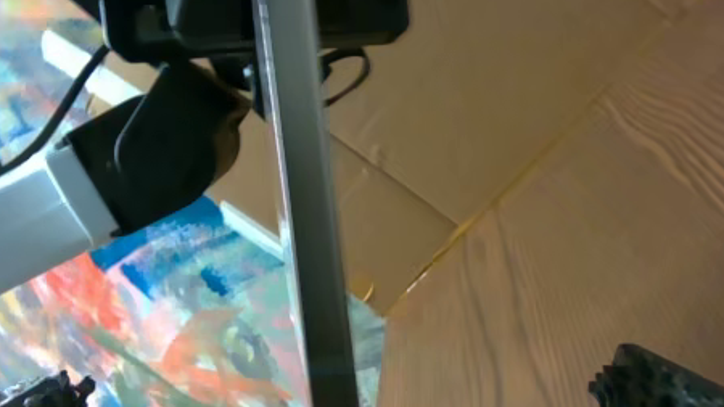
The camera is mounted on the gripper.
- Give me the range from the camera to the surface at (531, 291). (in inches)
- approx. 22.2 in
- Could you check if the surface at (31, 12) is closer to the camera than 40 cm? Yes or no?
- no
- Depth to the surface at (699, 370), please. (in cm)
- approx. 33.8 cm
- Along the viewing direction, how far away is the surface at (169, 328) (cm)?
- approx. 103.3 cm
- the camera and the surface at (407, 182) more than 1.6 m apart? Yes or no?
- no
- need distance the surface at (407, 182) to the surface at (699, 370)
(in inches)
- approx. 20.7 in
